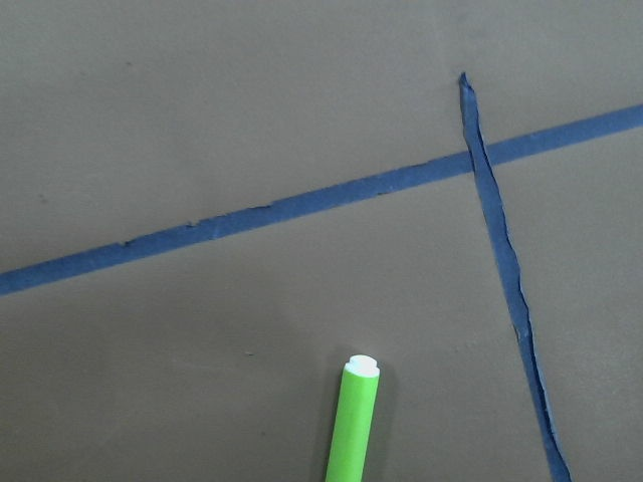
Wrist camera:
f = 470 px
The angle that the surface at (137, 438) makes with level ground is 0°.
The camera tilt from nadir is 1°.
